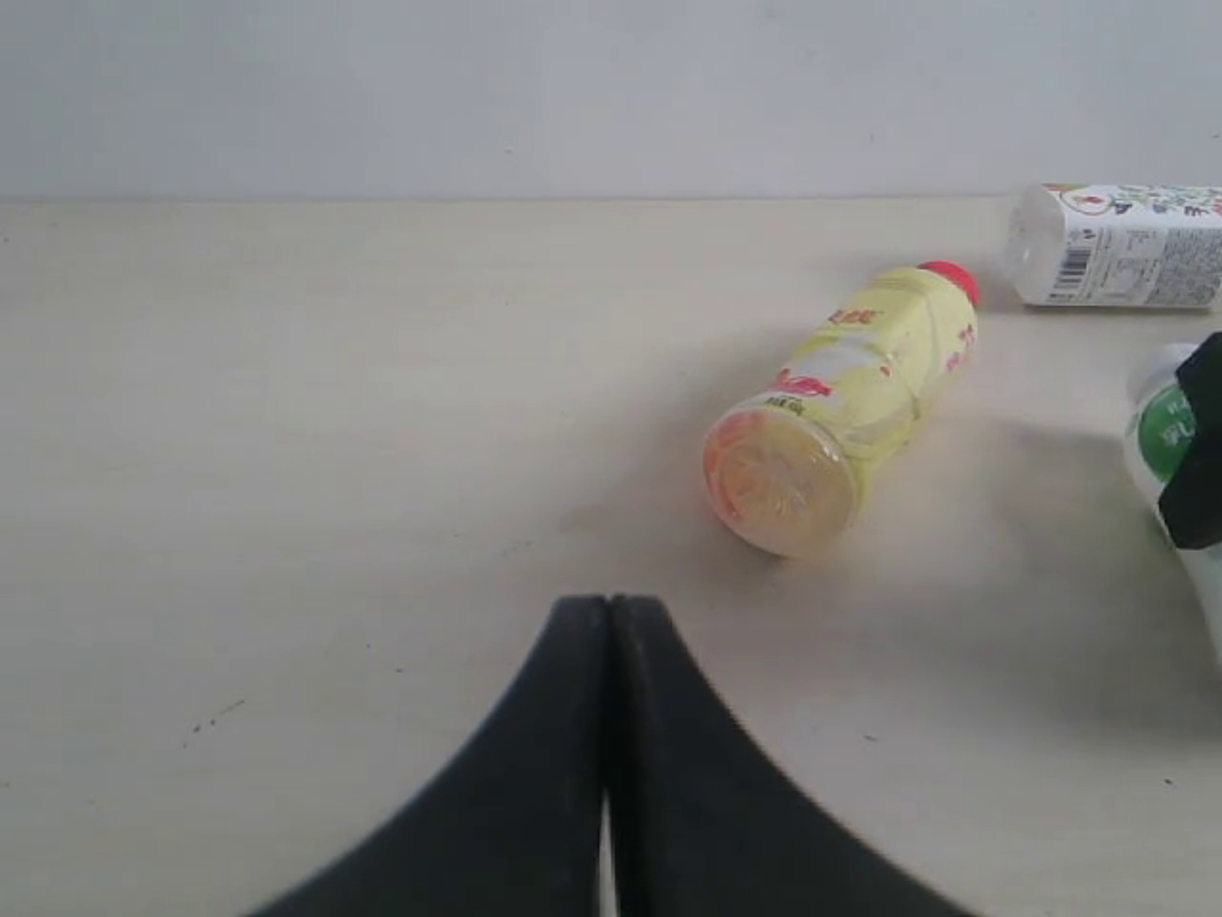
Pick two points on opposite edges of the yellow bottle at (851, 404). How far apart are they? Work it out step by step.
True size ~ 5.5 cm
Edges: (800, 348), (895, 451)
Apparent size = sqrt((895 - 800)**2 + (451 - 348)**2) = 140 px
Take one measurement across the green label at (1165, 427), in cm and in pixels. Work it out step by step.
True size ~ 2.7 cm
Edges: (1147, 463), (1183, 395)
Apparent size = sqrt((1183 - 1147)**2 + (463 - 395)**2) = 77 px
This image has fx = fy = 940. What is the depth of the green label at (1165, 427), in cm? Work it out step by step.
Depth = focal length * true size / apparent size = 940 * 2.7 / 77 = 33.0 cm
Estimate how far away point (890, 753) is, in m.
0.300
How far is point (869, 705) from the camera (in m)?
0.316
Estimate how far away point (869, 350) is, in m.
0.374
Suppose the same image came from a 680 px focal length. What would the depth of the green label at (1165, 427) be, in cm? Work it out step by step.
Depth = focal length * true size / apparent size = 680 * 2.7 / 77 = 23.8 cm
